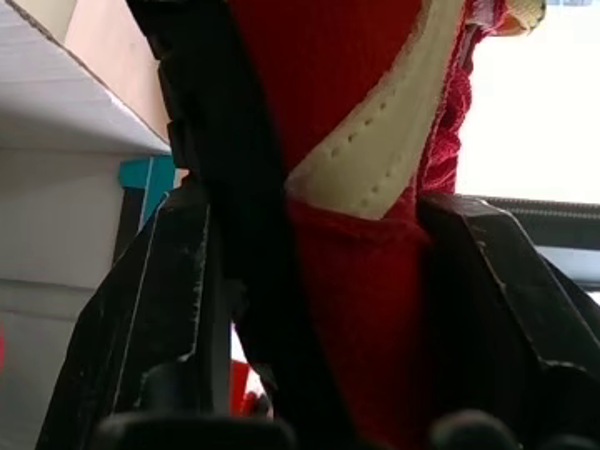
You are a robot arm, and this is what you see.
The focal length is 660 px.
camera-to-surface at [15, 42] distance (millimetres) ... 200
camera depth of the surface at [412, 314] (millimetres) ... 84
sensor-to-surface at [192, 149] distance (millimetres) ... 84
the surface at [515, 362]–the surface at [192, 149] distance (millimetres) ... 45
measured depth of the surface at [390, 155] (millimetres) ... 78
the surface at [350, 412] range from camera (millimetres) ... 86
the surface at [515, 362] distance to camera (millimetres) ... 67
